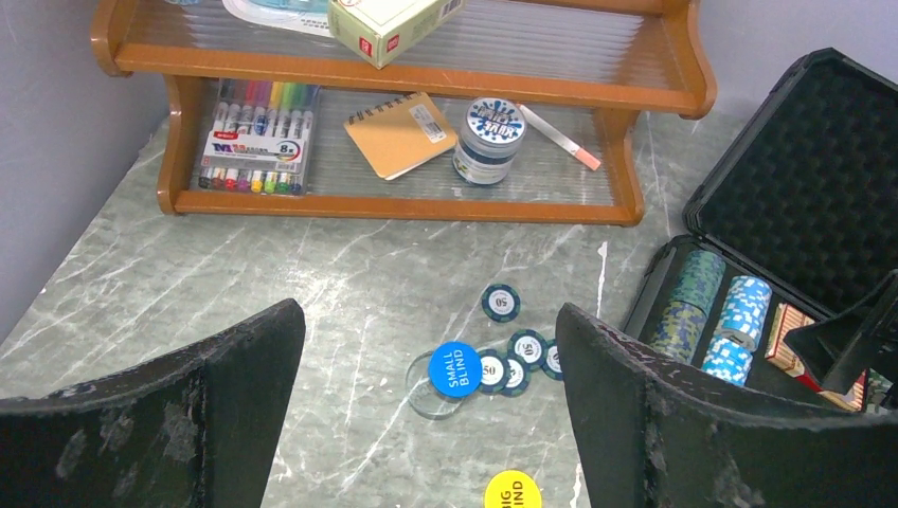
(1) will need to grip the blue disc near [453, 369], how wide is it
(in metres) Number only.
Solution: 0.049
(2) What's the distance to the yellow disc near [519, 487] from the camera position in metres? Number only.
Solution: 0.394
